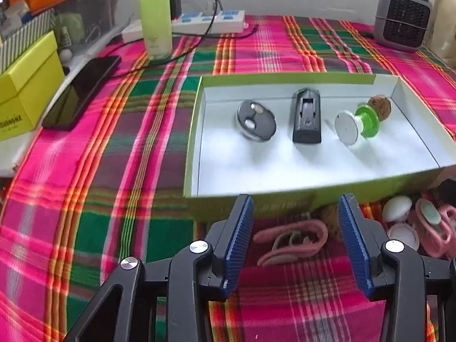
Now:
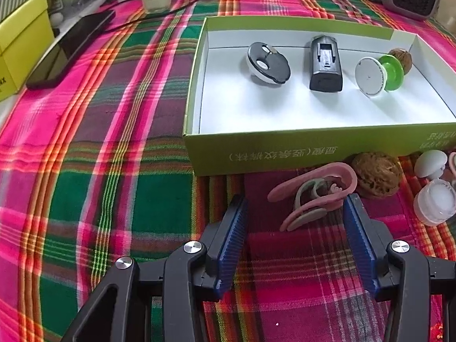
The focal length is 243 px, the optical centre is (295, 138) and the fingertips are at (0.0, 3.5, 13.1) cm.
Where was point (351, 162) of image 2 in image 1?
[323, 215]
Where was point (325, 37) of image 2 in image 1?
[309, 90]
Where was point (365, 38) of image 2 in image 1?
[349, 85]
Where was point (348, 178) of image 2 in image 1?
[320, 232]
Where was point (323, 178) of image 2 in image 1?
[298, 230]
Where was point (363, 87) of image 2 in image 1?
[341, 137]
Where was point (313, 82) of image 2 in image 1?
[295, 137]
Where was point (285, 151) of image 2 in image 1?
[268, 205]
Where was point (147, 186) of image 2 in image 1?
[158, 229]
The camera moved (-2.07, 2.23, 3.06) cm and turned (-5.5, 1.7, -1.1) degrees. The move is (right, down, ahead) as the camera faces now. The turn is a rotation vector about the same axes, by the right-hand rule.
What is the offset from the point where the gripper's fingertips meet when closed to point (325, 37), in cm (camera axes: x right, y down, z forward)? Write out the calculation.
In image 1: (309, 90)
Lens distortion: too large to triangulate
Depth ≈ 21.6 cm
Right of the camera ≈ 2.9 cm
Down from the camera ≈ -9.7 cm
Offset = (right, down, depth) - fingertips = (2.9, -9.7, 21.6) - (0.0, 3.5, 13.1) = (2.9, -13.2, 8.5) cm
Would closing now pinch that exact spot? no
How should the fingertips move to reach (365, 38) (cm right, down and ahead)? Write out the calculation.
In image 1: (349, 85)
Lens distortion: too large to triangulate
Depth ≈ 24.3 cm
Right of the camera ≈ 7.7 cm
Down from the camera ≈ -11.0 cm
Offset = (right, down, depth) - fingertips = (7.7, -11.0, 24.3) - (0.0, 3.5, 13.1) = (7.7, -14.5, 11.2) cm
Would closing now pinch that exact spot? no
